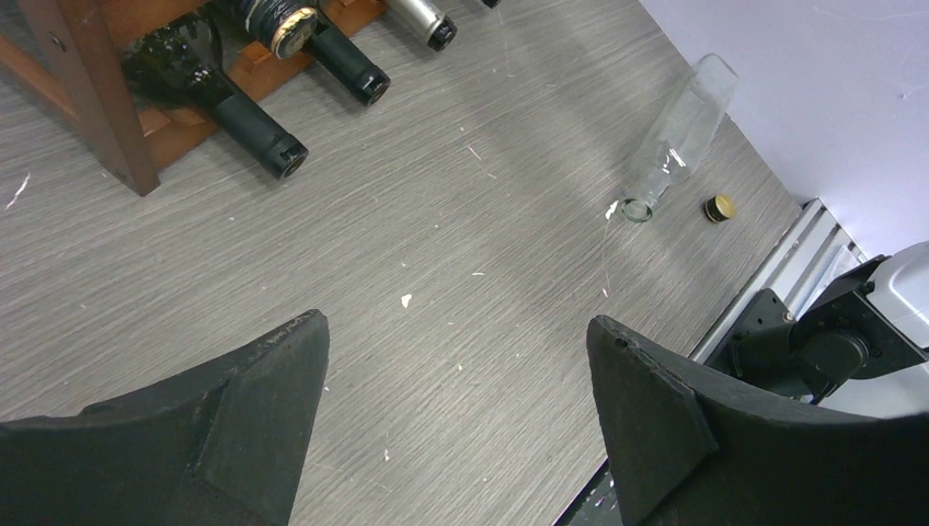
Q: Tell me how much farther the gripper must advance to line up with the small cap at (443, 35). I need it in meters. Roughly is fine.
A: Roughly 0.33 m ahead of the tips.
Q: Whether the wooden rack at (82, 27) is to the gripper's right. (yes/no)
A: No.
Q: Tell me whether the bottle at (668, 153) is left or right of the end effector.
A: Pretty sure it's right.
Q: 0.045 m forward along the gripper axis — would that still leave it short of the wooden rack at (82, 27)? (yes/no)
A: Yes.
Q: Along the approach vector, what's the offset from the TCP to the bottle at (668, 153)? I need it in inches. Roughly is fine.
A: Approximately 11 in.
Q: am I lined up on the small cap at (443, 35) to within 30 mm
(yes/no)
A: No.
